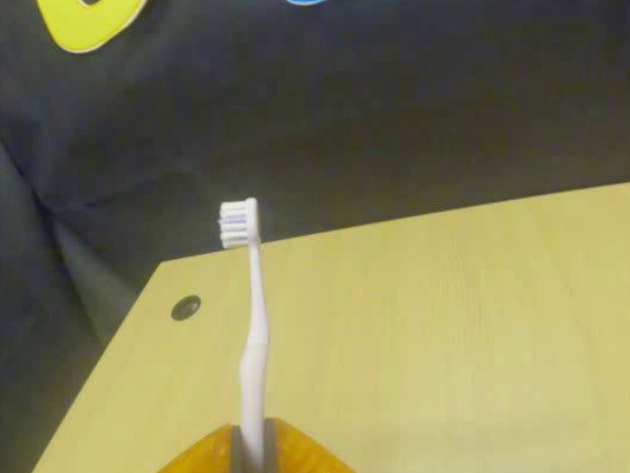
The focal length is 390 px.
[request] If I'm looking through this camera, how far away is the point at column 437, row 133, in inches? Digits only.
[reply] 18
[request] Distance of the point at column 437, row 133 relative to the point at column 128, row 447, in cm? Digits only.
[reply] 60
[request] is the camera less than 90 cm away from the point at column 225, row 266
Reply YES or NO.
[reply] YES
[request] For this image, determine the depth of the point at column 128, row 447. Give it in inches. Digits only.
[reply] 14
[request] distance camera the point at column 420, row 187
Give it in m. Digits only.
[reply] 0.54
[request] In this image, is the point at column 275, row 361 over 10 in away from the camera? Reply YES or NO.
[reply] YES
